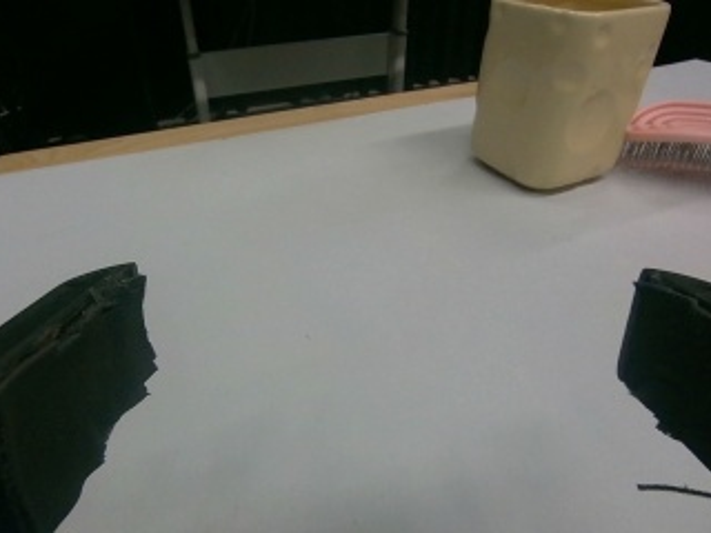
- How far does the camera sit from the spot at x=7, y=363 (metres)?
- 0.057 m
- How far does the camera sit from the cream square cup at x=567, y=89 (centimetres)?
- 28.4 cm
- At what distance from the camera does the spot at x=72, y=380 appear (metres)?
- 0.066 m
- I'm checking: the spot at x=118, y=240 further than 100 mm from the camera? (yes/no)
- yes
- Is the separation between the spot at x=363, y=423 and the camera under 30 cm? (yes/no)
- yes
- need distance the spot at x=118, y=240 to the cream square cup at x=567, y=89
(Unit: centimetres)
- 27.7 cm
